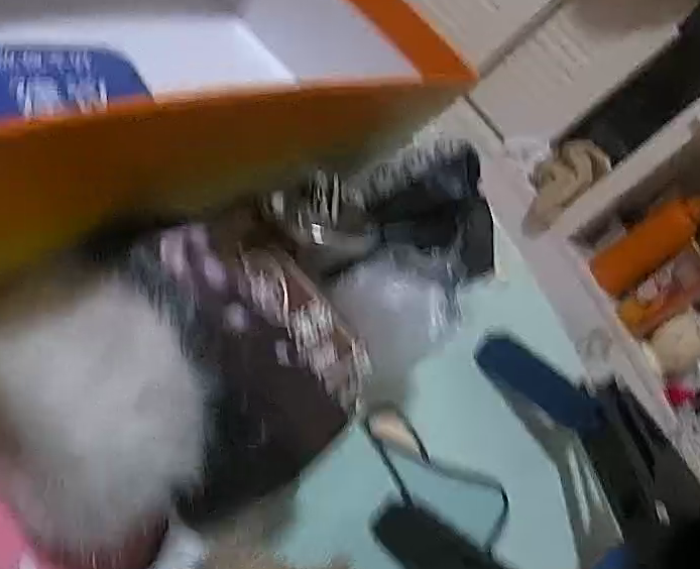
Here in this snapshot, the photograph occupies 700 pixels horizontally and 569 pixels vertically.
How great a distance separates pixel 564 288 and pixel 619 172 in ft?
0.71

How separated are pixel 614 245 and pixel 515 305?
726 millimetres

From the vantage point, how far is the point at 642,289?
92.8 cm

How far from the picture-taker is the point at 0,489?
104mm

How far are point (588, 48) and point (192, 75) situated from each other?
90.7 centimetres

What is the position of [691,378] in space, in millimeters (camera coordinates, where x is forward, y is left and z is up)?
(914, -569, -121)

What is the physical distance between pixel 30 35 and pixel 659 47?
969 millimetres

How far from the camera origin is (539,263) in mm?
1009

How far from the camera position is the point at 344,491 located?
0.555ft

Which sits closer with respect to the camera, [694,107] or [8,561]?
[8,561]

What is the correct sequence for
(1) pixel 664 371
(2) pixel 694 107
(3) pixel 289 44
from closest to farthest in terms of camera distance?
(3) pixel 289 44 → (2) pixel 694 107 → (1) pixel 664 371

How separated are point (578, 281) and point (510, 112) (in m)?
0.32

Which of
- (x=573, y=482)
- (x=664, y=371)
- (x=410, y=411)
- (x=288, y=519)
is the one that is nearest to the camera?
(x=288, y=519)

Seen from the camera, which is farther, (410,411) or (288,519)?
(410,411)

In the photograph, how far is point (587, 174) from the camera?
966 millimetres

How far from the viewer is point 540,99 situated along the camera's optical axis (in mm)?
1021

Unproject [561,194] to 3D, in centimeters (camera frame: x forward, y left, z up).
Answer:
(97.4, -34.4, 16.0)

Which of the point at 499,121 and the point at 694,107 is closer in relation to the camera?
the point at 694,107

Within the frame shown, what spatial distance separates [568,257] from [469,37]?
0.42 meters

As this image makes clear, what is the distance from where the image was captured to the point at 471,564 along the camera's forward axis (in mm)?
155

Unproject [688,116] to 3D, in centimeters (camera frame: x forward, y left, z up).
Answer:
(83.3, -51.6, 28.5)

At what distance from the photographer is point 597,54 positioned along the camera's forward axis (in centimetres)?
94.8

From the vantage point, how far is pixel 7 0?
20.5cm
